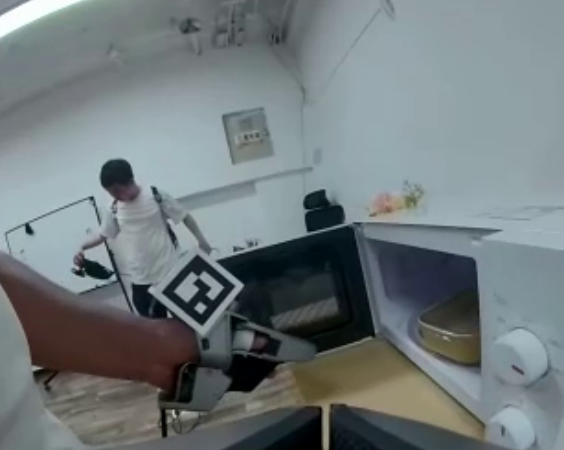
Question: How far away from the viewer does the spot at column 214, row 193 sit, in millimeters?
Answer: 2972

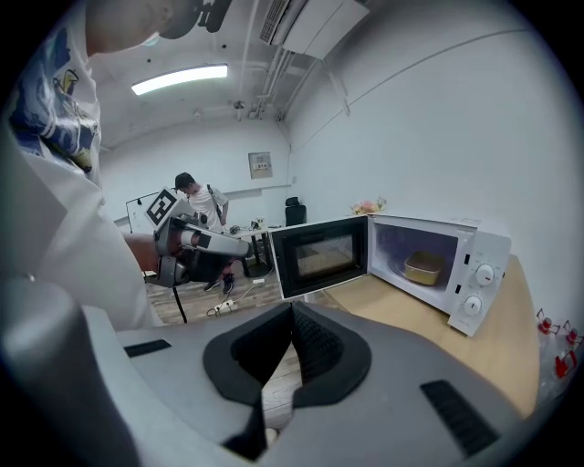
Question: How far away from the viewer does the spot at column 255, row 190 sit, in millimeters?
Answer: 2712

